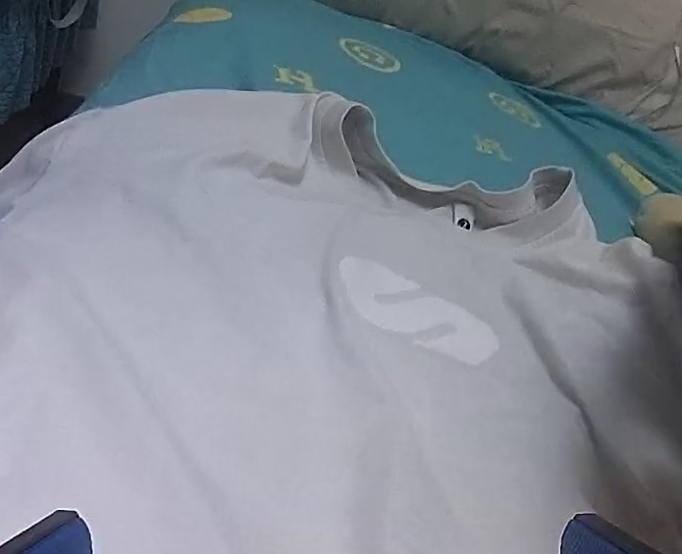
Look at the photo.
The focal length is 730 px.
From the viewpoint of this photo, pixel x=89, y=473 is 238 mm away.
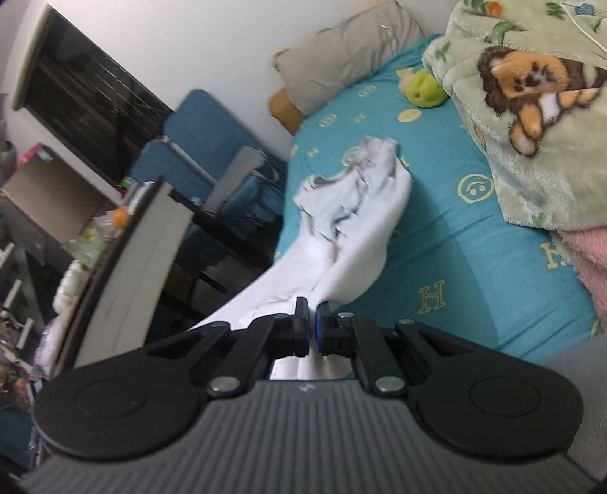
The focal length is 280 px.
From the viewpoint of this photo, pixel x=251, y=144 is 1491 mm away.
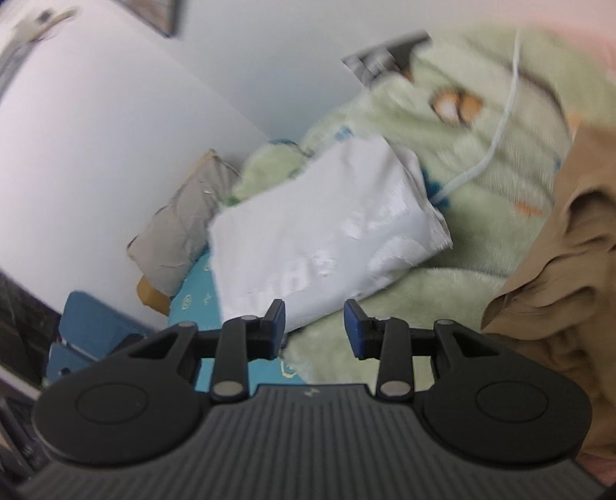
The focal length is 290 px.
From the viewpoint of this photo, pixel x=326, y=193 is 291 mm away.
